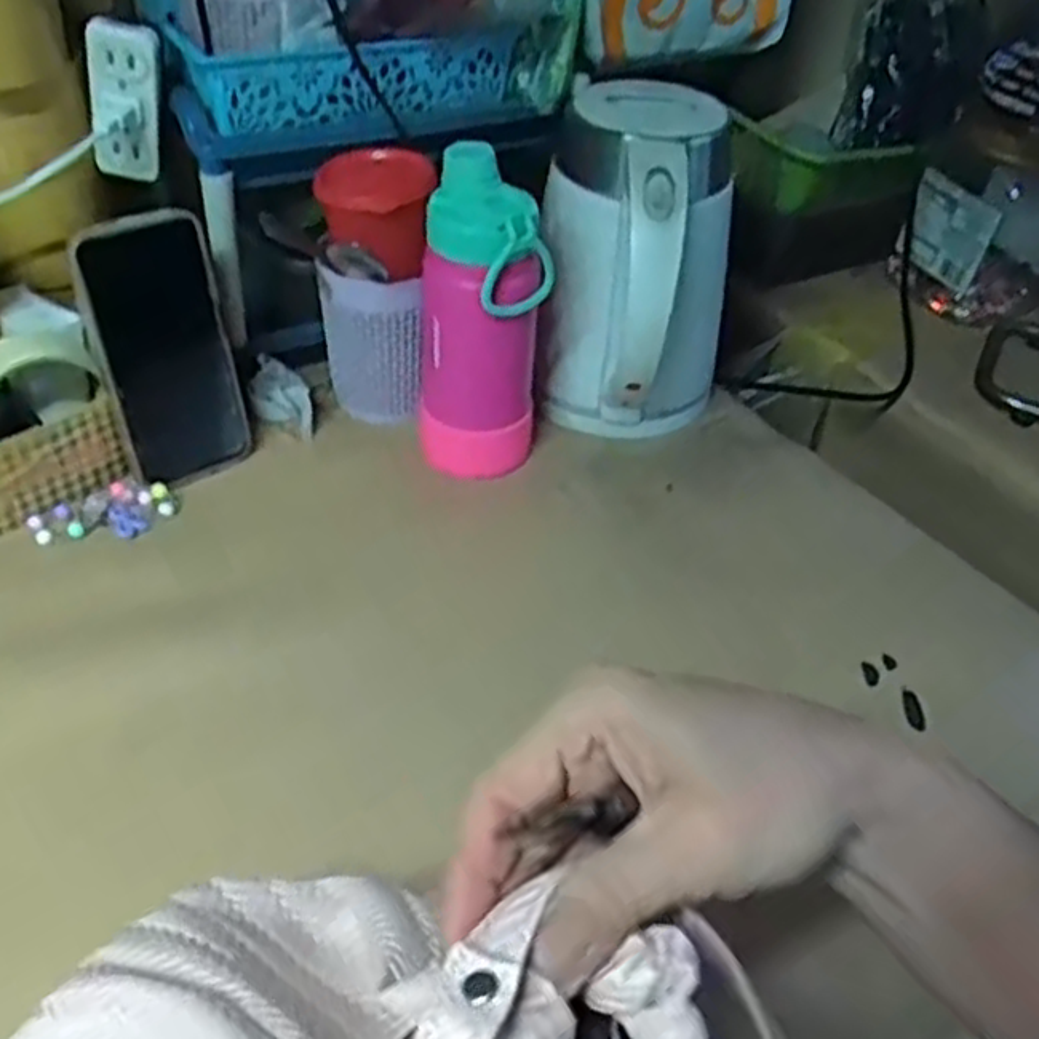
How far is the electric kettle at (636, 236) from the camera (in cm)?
69.1
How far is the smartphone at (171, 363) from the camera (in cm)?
63.8
